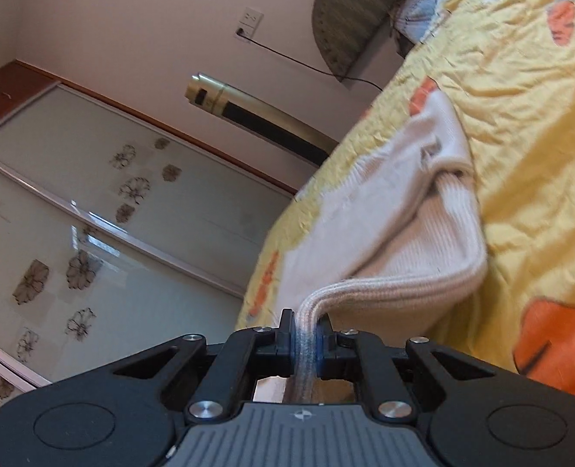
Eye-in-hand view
1. How far apart, point to point, are the spot at (310, 61) and the spot at (165, 124) (centimetres)? A rough figure will do.
90 cm
2. Camera distance of the spot at (413, 222) (centimetres)? A rough figure will do.
33 cm
3. What depth would a depth sensor at the camera report for the spot at (173, 62) (centimetres)? A rough figure will do.
144 cm
4. If I'm looking through this camera, how far away is the spot at (366, 203) (centimetres)? A rough figure will do.
44 cm
5. Camera-to-spot at (532, 260) range (centimetres)? A rough figure will do.
17 cm
6. What's the straight distance from the spot at (366, 203) over to the spot at (413, 222) (centimetres)? A rough figure will do.
12 cm
